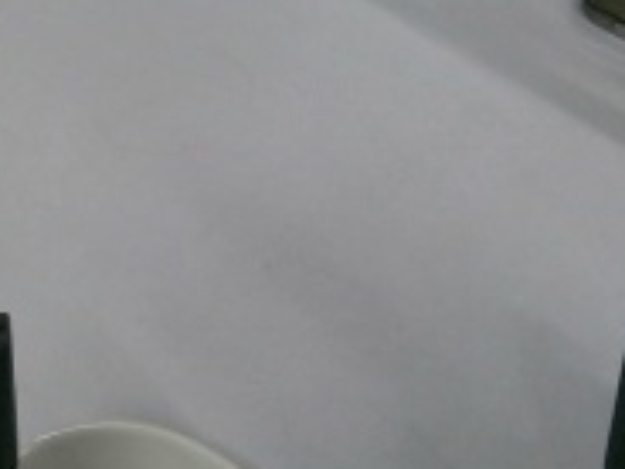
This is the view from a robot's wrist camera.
distance from the surface at (365, 45) to the surface at (195, 79) ... 44 mm
shallower of the surface at (365, 45) and the surface at (361, 344) ... the surface at (361, 344)
measured depth of the surface at (144, 76) ... 187 mm
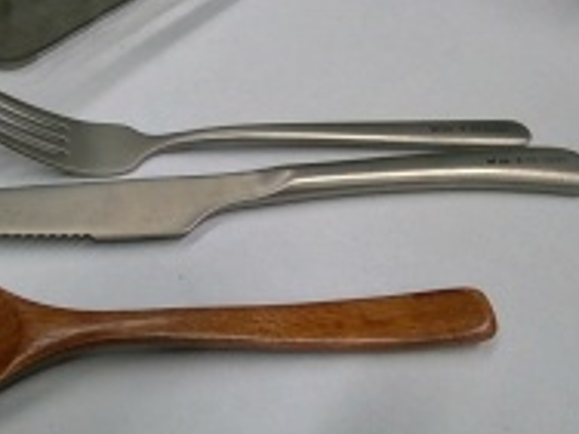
distance from the surface at (47, 352) to the surface at (109, 84) ... 112 mm
shallower of the surface at (47, 352) and the surface at (522, 324) ... the surface at (47, 352)
measured depth of the surface at (109, 84) ... 225 mm
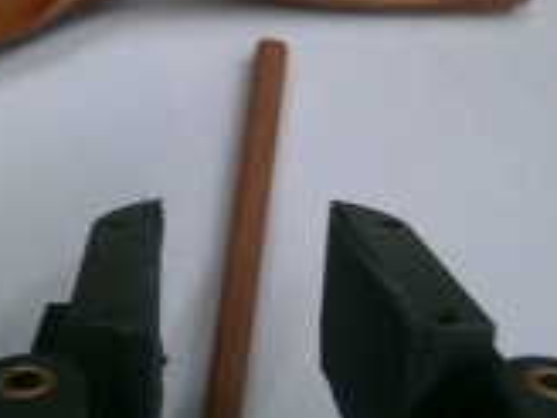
distance from the surface at (8, 205) to the surface at (144, 25) ... 58 mm
shallower of the surface at (5, 263) and the surface at (551, 18) ... the surface at (5, 263)
measured depth of the surface at (22, 402) ... 63 mm
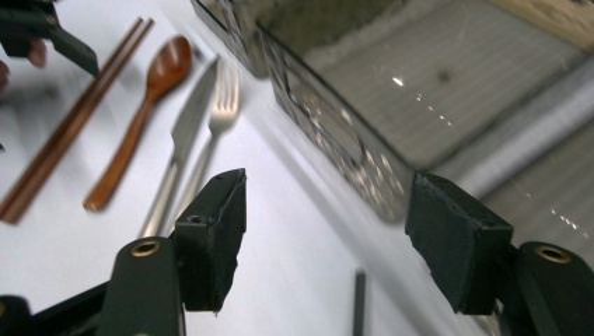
distance from the surface at (143, 77) to the surface at (391, 24) ... 250 mm
shallower of the surface at (391, 24) and the surface at (79, 174) ... the surface at (79, 174)
measured depth of the surface at (143, 77) ... 304 mm
